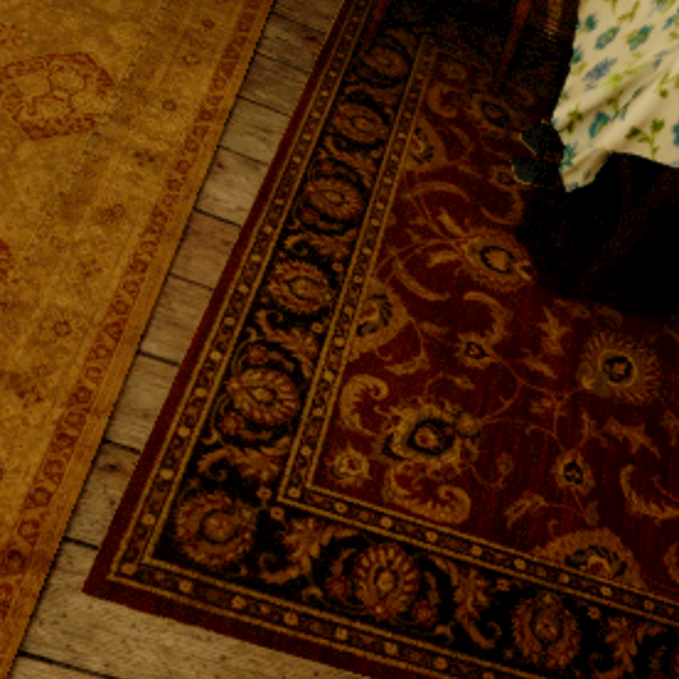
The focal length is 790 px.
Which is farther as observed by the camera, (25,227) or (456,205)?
(456,205)

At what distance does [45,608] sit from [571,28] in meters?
2.76

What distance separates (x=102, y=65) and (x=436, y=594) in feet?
5.71

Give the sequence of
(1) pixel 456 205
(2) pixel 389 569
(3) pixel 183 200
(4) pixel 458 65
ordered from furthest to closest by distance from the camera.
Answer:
1. (4) pixel 458 65
2. (1) pixel 456 205
3. (3) pixel 183 200
4. (2) pixel 389 569

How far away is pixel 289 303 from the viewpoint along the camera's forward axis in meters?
2.05

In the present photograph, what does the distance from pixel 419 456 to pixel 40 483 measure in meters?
0.83

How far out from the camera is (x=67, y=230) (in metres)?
2.02

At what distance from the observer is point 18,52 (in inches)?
91.8

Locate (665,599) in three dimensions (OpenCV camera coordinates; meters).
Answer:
(0.80, 0.64, 1.80)

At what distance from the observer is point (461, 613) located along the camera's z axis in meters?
1.67

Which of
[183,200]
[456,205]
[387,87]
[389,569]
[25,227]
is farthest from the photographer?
[387,87]

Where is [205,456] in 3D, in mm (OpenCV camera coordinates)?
(-290, 266, 1752)

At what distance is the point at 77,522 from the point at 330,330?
768 millimetres

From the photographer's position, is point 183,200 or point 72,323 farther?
point 183,200

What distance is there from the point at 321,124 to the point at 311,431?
3.52ft

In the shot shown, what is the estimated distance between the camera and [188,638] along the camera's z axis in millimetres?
1526

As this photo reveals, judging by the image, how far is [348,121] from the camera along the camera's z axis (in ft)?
8.28

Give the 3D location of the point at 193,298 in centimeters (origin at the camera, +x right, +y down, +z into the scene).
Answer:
(-35, -9, 201)

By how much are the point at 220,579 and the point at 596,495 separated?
0.96 metres

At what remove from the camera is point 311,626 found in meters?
1.58

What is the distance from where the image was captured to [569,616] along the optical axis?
1.72 metres

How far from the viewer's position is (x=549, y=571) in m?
1.77

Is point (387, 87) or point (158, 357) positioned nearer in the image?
point (158, 357)
